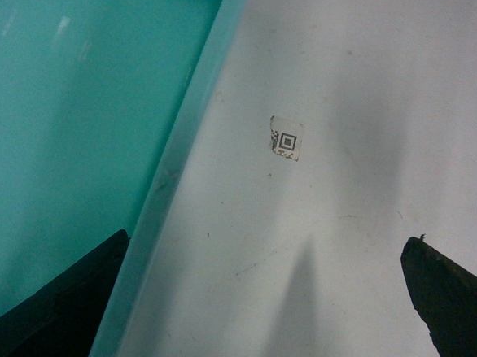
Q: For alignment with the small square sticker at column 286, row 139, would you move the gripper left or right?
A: right
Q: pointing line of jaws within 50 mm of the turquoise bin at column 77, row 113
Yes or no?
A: No
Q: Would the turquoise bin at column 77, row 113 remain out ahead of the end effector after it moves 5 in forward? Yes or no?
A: No
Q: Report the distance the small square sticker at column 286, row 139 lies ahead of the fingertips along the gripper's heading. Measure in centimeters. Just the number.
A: 6.7
